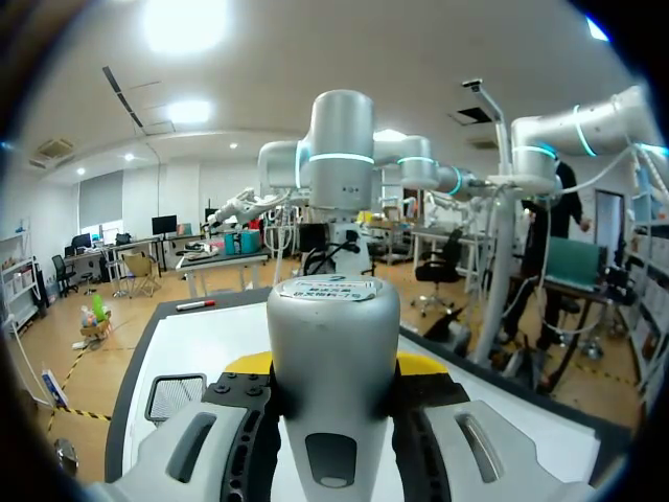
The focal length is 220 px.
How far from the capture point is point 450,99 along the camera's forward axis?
2.103 meters

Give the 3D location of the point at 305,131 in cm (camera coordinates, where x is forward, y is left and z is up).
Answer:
(359.9, 63.6, 237.5)

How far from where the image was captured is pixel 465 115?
2.409 metres

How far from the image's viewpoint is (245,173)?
182.07 inches

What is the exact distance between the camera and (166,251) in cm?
385.6

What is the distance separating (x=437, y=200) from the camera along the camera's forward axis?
342.8 centimetres

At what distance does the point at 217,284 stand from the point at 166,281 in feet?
4.585

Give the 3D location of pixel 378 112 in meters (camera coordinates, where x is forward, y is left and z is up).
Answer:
(2.822, -0.596, 2.245)

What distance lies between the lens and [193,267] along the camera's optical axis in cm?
124.9

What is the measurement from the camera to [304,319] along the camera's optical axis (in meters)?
0.068

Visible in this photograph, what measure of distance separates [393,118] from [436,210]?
170.1 cm

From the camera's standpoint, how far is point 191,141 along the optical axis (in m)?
2.987

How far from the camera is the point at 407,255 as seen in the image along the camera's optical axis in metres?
4.590

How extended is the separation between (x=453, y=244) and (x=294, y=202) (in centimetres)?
171.1

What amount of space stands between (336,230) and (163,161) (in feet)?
18.101

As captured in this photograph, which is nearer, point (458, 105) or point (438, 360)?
point (438, 360)

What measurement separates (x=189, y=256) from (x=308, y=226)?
1549 millimetres

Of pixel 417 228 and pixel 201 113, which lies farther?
pixel 417 228

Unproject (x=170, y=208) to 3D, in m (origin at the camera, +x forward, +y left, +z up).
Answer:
(3.802, 3.780, 1.126)

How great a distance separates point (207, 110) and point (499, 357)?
13.429ft

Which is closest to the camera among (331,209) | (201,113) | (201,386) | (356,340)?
(356,340)

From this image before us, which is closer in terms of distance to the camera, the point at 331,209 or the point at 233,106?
the point at 331,209

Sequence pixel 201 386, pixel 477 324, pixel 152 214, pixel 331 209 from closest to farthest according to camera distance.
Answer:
1. pixel 201 386
2. pixel 331 209
3. pixel 477 324
4. pixel 152 214
